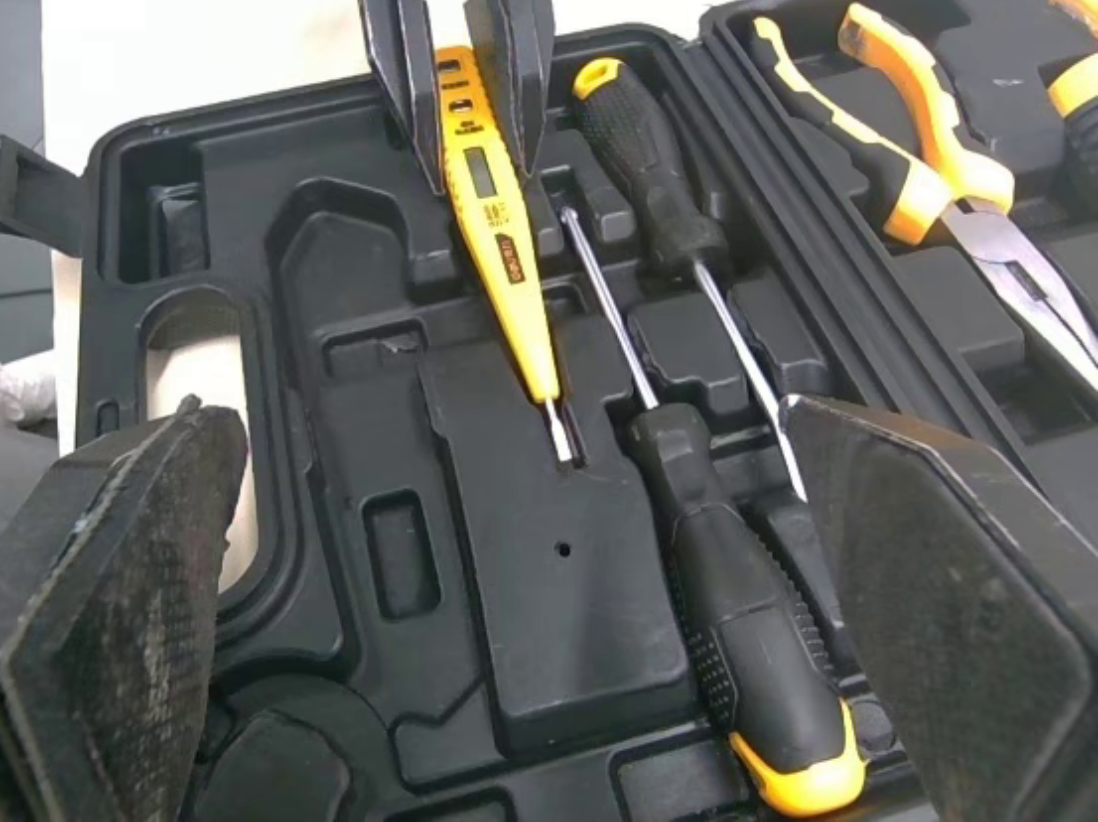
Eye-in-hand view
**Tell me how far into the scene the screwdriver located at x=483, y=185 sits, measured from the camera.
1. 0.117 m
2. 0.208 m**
2

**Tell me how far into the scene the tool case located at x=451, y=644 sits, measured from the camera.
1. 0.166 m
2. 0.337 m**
1

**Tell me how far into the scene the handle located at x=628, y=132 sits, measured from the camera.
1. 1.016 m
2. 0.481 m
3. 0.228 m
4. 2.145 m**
3

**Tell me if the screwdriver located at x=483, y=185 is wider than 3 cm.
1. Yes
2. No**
2

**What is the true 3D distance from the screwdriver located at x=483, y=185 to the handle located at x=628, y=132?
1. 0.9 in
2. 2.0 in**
2

